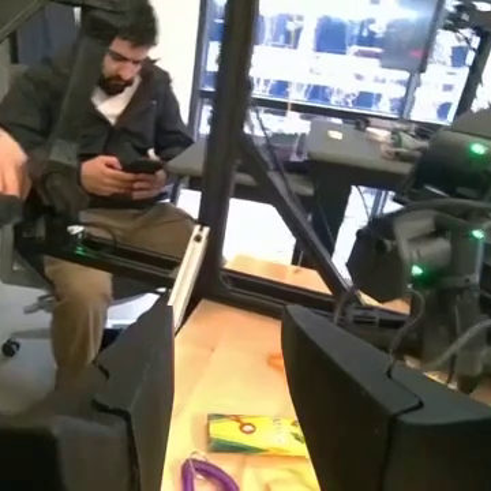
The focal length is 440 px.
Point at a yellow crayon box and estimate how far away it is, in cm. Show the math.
Location: (259, 435)
Endpoints: (256, 453), (258, 416)
Size in the image = √((258 - 256)² + (453 - 416)²) = 37 px
Actual size ≈ 3.3 cm
Distance from the camera = focal length · actual size / size in the image = 440 · 3.3 / 37 = 39.2 cm
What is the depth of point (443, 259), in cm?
38.5
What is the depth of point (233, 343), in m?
0.54
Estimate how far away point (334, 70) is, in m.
3.24
